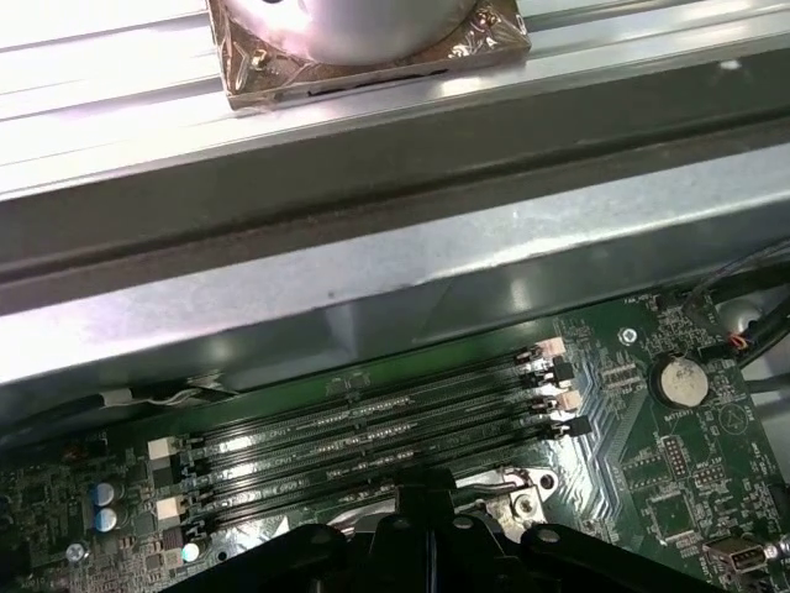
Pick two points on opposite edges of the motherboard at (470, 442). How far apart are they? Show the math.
Physical size ~ 29.3 cm
Edge pixels: (43, 444), (768, 442)
Size in the image = sqrt((768 - 43)**2 + (444 - 442)**2) = 725 px
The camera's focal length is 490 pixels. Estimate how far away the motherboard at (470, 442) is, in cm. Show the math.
Depth = focal length * physical size / size in the image = 490 * 29.3 / 725 = 19.8 cm
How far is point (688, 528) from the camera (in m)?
0.194
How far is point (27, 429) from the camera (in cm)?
14.1
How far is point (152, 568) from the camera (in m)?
0.180
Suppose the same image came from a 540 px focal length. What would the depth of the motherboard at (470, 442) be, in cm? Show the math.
Depth = focal length * physical size / size in the image = 540 * 29.3 / 725 = 21.8 cm
